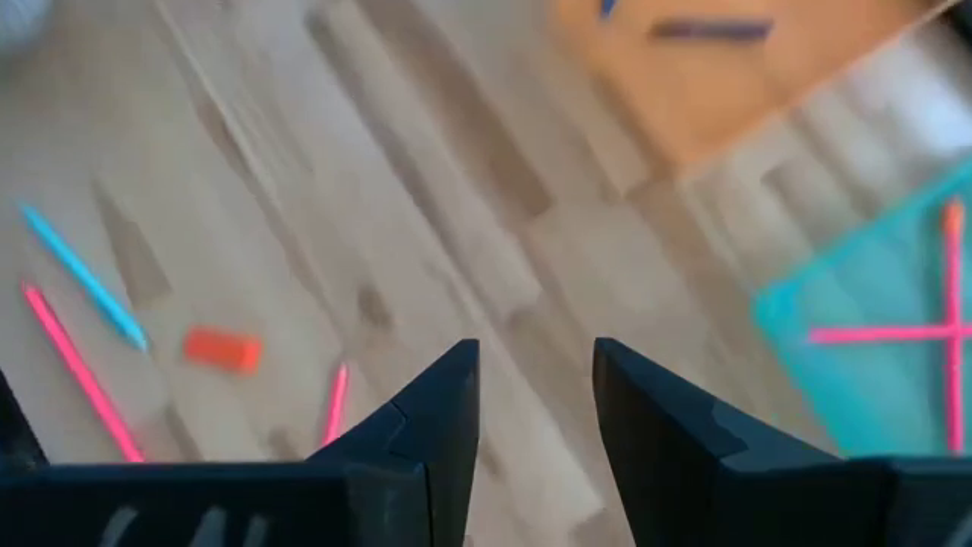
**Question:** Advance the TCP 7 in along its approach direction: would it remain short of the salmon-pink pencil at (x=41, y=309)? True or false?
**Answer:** True

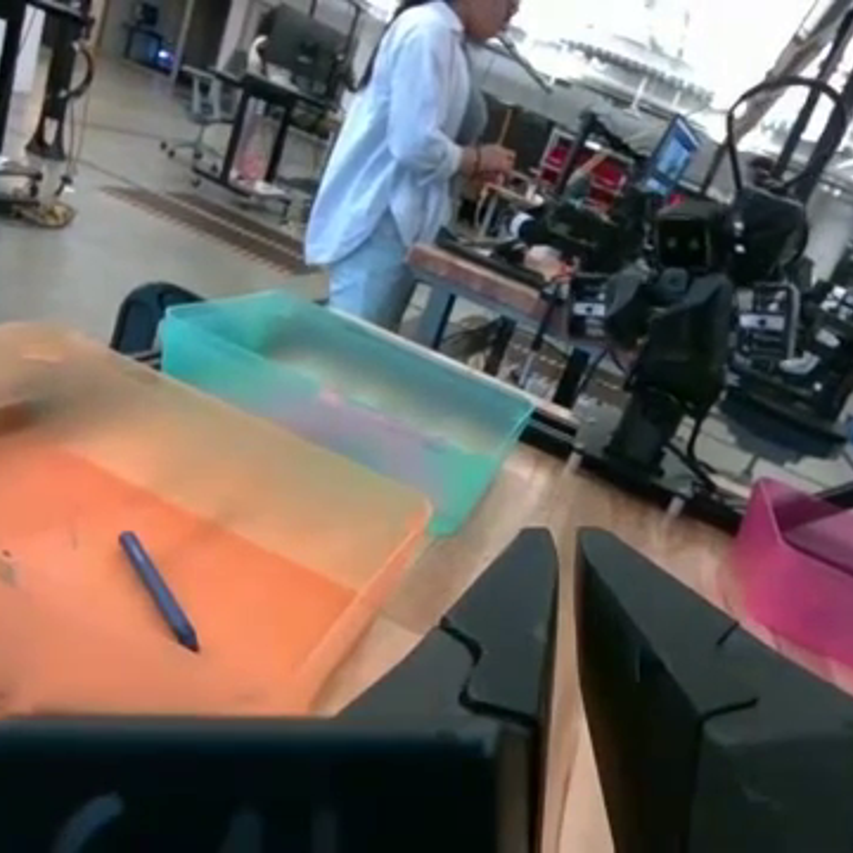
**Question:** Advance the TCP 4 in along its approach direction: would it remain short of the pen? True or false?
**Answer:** True

